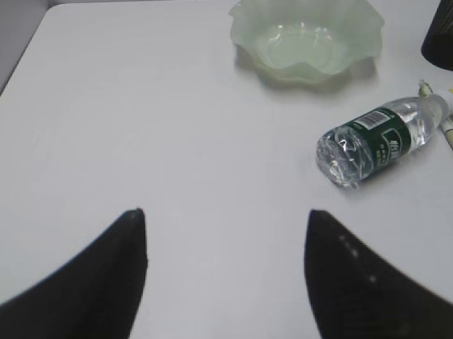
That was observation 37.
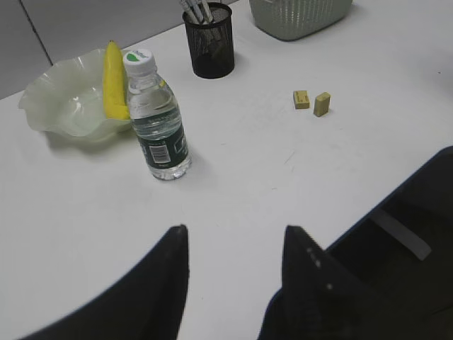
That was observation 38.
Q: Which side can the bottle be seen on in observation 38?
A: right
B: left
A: B
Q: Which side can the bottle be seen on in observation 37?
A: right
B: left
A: A
